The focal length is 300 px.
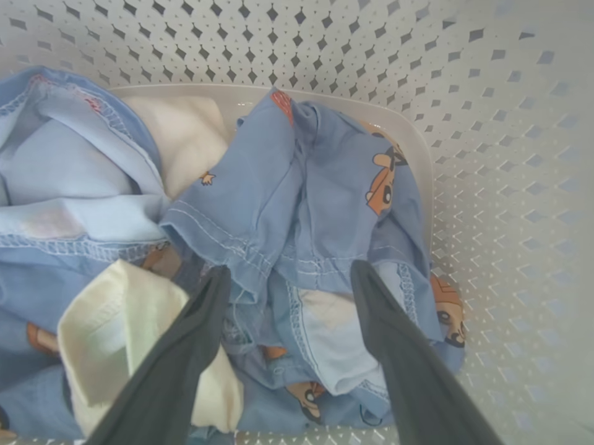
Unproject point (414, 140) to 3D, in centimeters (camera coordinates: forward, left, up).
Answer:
(18.3, -7.2, 5.0)

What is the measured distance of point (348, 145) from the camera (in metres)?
0.143

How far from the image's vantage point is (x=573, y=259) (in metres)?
0.111

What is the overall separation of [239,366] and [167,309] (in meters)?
0.052

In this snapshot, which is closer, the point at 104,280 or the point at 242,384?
the point at 104,280

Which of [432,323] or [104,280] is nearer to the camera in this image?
[104,280]

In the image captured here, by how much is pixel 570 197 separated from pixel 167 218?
15.4 cm

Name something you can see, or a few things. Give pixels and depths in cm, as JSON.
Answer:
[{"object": "clothes", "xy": [288, 185], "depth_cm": 12.8}]

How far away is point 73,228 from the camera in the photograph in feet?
0.362

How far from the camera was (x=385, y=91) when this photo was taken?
0.168 metres

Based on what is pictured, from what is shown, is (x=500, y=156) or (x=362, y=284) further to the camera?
(x=500, y=156)

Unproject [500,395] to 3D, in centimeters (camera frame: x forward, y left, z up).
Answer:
(13.1, -8.9, -7.6)

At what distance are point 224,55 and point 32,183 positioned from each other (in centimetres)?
10.1

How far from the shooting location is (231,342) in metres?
0.129

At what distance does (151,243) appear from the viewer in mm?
120

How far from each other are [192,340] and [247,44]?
0.132 meters

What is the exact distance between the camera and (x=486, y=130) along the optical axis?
5.57 inches

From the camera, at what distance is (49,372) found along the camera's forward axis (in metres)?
0.117
